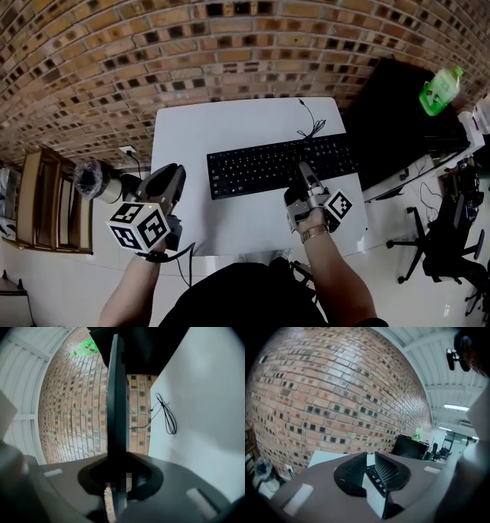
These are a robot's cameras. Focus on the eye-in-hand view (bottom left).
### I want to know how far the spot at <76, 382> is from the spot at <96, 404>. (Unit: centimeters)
35.7 cm

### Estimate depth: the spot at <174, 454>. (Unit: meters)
0.186 m

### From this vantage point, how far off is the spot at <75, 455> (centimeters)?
54.3 cm

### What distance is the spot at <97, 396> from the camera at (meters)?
0.464 m

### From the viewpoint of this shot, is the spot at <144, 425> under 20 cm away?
no

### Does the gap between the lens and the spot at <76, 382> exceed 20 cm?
yes

